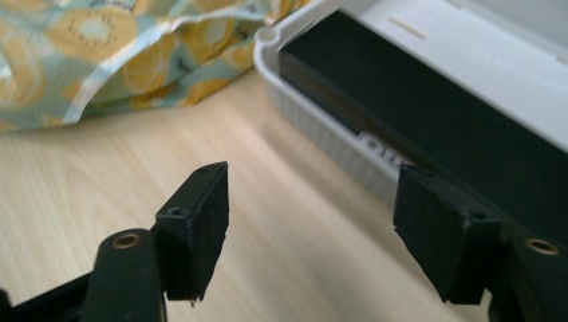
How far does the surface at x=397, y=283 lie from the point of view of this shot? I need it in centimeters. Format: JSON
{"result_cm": 15.4}
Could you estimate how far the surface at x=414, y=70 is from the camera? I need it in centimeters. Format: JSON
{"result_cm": 15.2}
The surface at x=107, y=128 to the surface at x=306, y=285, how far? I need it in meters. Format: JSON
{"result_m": 0.165}
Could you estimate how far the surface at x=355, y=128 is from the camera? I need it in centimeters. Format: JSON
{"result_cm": 14.9}
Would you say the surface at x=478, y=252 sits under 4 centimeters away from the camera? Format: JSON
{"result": false}
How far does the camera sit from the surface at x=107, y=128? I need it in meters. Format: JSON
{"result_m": 0.198}
